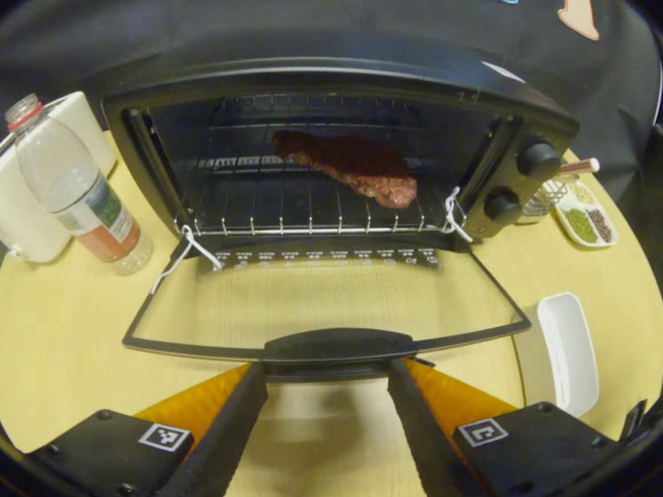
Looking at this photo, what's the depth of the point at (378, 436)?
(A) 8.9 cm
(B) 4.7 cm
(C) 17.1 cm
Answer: C
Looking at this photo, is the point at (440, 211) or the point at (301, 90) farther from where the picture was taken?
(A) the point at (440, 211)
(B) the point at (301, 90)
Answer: A
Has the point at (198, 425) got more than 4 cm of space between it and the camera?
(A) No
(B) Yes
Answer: B
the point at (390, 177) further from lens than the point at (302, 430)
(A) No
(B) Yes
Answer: B
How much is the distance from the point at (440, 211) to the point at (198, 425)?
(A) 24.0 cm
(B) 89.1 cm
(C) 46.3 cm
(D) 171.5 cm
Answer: A
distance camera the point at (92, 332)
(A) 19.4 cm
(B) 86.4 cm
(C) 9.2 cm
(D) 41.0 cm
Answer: A
